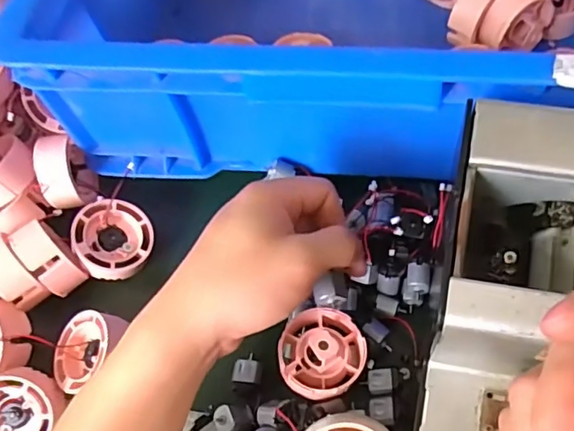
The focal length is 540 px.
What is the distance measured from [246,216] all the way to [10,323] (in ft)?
0.68

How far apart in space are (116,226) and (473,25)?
31.1 centimetres

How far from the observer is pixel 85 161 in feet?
1.47

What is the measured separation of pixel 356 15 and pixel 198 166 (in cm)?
22.2

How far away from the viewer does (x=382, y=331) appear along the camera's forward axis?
351 millimetres

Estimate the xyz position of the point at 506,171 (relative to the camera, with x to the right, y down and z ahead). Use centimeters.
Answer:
(10.8, -2.1, 26.2)

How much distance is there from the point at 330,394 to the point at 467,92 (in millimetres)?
194

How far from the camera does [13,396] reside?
36.3 centimetres

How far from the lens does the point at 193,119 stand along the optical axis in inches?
15.30

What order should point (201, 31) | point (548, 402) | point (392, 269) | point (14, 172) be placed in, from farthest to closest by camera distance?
point (201, 31) > point (14, 172) > point (392, 269) > point (548, 402)

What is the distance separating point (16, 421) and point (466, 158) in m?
0.33

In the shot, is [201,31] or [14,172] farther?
[201,31]

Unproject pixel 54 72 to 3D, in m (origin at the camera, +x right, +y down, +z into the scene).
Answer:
(-0.139, -0.084, 0.354)

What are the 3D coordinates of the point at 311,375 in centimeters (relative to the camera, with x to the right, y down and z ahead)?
(1.6, 10.1, 33.3)

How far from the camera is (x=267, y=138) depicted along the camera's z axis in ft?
1.32

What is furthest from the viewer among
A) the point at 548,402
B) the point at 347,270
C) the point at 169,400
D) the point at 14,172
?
the point at 14,172

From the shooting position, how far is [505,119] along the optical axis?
26.9 cm

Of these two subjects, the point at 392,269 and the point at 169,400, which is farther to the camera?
the point at 392,269

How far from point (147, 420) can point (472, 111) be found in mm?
220

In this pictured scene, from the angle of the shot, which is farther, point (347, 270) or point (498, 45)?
point (498, 45)

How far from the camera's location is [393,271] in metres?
0.37

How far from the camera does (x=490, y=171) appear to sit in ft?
0.86

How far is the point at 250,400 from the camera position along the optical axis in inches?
14.25
